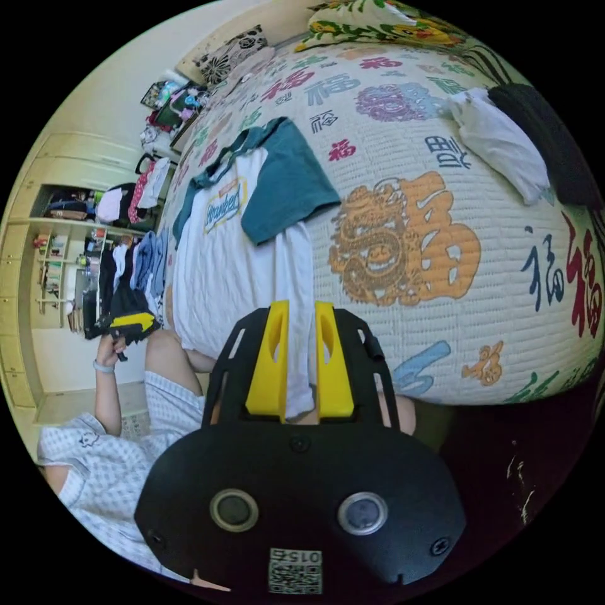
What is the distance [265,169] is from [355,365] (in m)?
0.348

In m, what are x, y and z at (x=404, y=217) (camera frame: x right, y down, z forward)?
(0.117, -0.104, 0.172)

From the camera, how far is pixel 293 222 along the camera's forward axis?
0.242m

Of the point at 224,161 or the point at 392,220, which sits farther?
the point at 224,161

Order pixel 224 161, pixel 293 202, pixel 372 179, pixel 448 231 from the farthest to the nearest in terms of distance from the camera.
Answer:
pixel 224 161 > pixel 293 202 > pixel 372 179 > pixel 448 231

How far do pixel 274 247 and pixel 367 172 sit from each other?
17.7 centimetres

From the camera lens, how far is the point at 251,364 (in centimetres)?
7.6

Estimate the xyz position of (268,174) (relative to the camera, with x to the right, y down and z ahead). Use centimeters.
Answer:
(-6.1, -22.9, 25.5)

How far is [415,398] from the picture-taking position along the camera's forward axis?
177 millimetres

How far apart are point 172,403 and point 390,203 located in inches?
24.07

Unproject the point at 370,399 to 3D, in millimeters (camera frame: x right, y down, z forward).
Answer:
(26, 36, 62)

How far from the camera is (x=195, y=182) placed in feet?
1.295

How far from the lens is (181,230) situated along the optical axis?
44.1 cm

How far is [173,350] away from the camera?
1.488ft

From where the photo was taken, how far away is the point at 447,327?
0.495 ft

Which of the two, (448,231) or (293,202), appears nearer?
(448,231)

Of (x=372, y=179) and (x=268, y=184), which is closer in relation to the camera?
(x=372, y=179)

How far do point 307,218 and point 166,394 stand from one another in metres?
0.536

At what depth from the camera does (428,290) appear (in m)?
0.162

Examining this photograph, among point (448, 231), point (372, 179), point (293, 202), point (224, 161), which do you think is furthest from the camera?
point (224, 161)

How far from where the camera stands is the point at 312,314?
237 millimetres

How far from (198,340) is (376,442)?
1.531 feet

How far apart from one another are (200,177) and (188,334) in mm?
448
